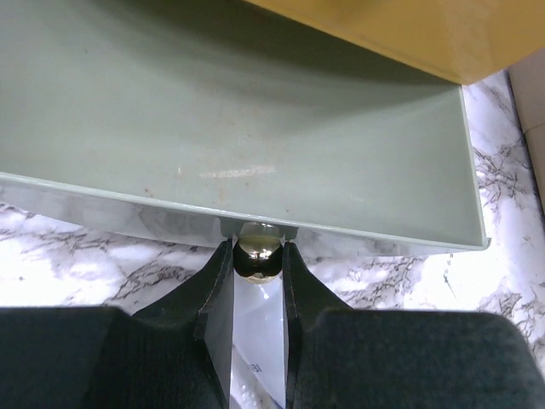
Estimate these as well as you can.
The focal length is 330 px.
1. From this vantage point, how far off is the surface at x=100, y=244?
~0.171 m
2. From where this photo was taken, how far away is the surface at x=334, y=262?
~0.235 m
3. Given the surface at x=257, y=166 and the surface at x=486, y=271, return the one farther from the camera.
the surface at x=486, y=271
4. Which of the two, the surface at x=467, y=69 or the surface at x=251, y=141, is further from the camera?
the surface at x=251, y=141
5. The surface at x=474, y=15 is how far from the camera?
~0.139 m
